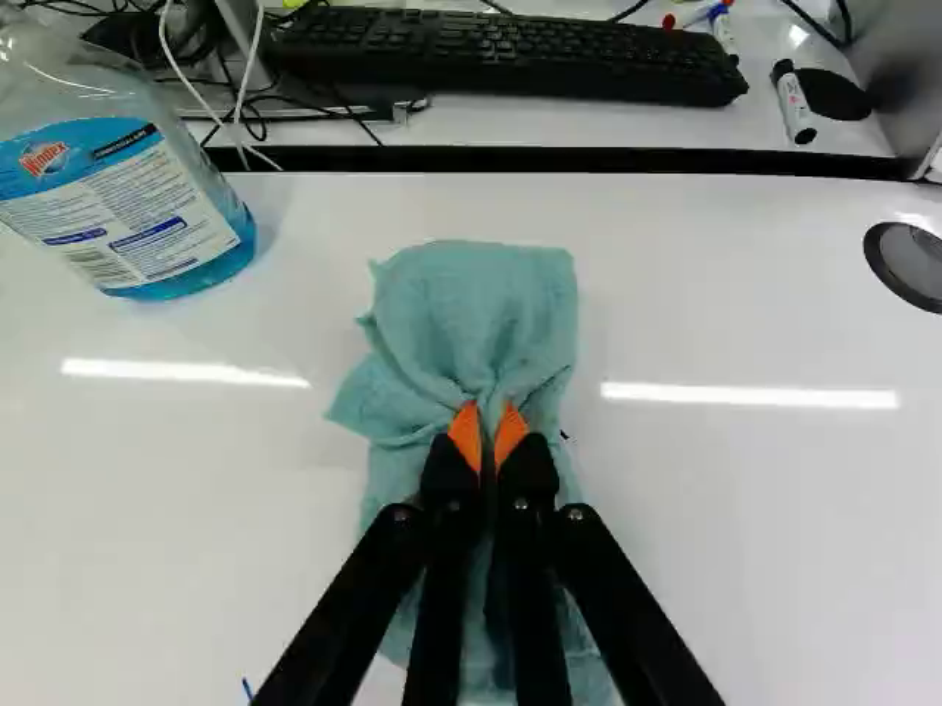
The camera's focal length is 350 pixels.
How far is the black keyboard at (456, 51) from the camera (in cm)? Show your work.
Real size ≈ 43.7 cm
Edges: (274, 41), (736, 68)
Size in the image = √((736 − 274)² + (68 − 41)²) = 463 px
Distance from the camera = focal length × real size / size in the image = 350 × 43.7 / 463 = 33.0 cm
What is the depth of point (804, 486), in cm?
20.1
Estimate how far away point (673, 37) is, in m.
0.347
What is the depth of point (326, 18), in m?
0.349
